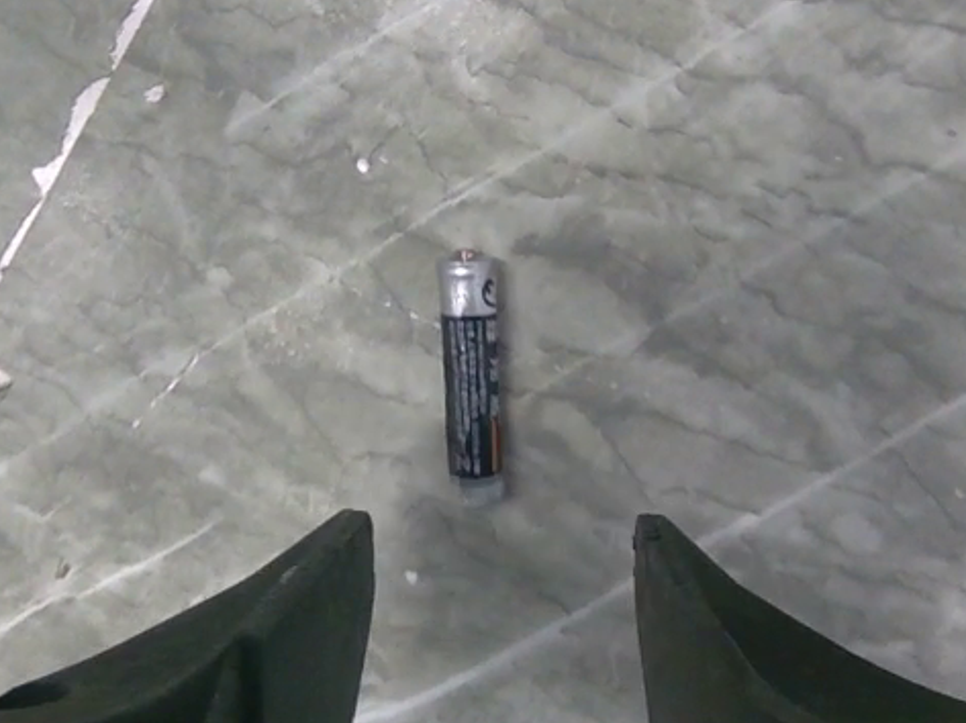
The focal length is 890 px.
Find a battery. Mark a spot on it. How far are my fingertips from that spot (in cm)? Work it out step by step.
Where the fingertips would meet: at (498, 526), depth: about 14.9 cm
Battery: at (464, 266), depth: about 14.6 cm
Ahead = object depth - fingertip depth = 14.6 - 14.9 = -0.3 cm
Right of the fingertips: about -0.5 cm
Down from the fingertips: about -4.3 cm
Distance = sqrt(ahead^2 + right^2 + down^2) = sqrt((-0.3)^2 + (-0.5)^2 + (-4.3)^2) = 4.3 cm
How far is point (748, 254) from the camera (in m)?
0.150
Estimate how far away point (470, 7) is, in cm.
14.1
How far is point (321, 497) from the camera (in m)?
0.166
